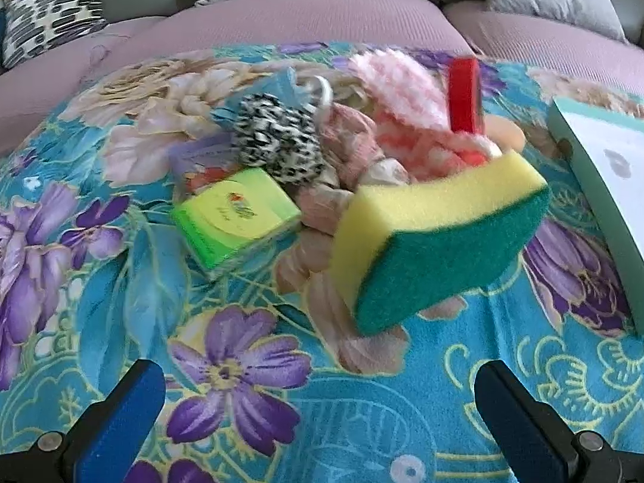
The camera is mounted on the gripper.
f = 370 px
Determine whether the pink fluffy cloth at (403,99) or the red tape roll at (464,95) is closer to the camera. The red tape roll.
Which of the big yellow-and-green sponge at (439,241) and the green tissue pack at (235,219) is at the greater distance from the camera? The green tissue pack.
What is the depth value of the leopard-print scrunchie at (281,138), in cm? Around 20.6 cm.
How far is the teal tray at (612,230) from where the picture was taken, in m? Around 0.185 m.
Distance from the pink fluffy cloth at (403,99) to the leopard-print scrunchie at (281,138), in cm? Around 8.6 cm.
